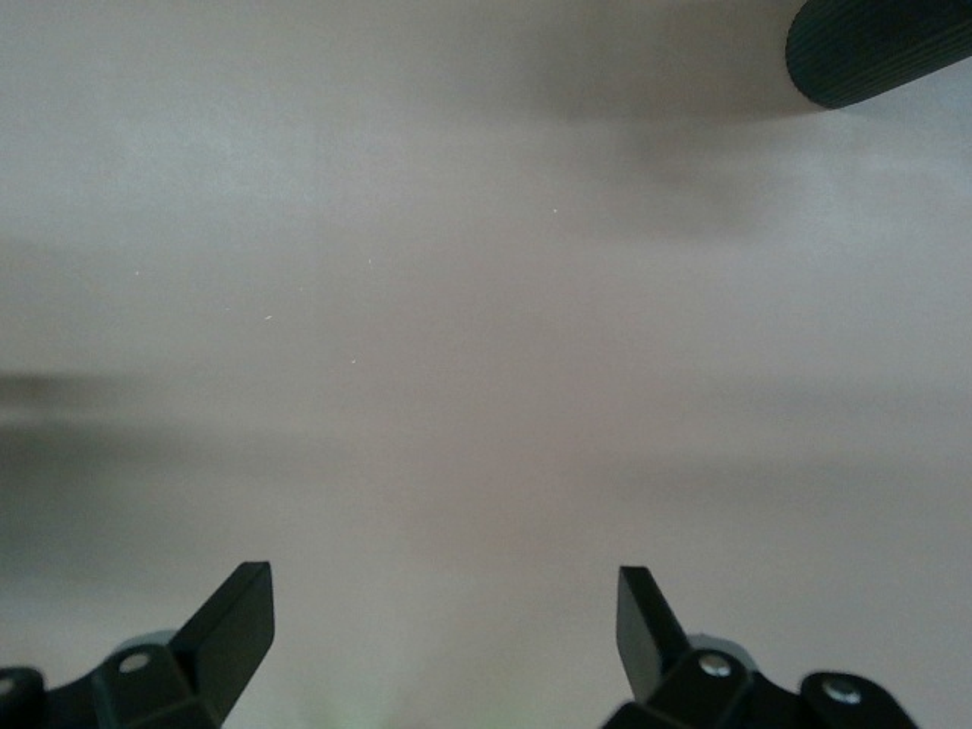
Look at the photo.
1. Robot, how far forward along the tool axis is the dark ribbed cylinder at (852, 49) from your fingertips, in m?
0.251 metres.
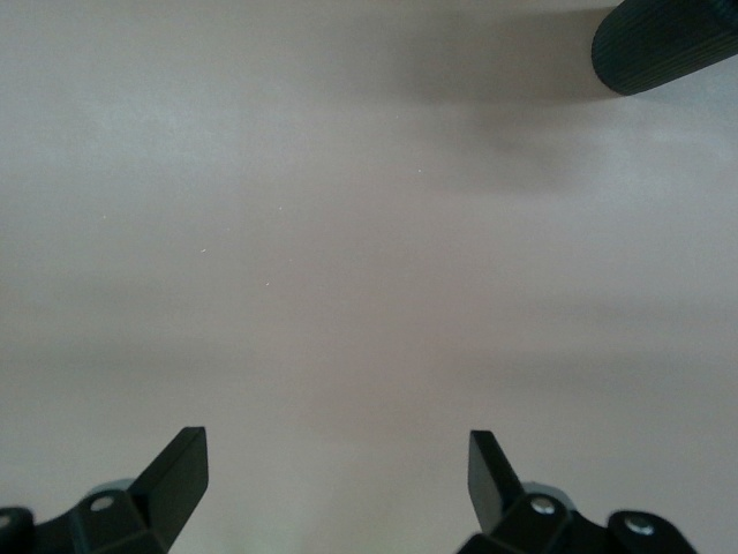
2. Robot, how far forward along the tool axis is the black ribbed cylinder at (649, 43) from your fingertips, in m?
0.238 metres.
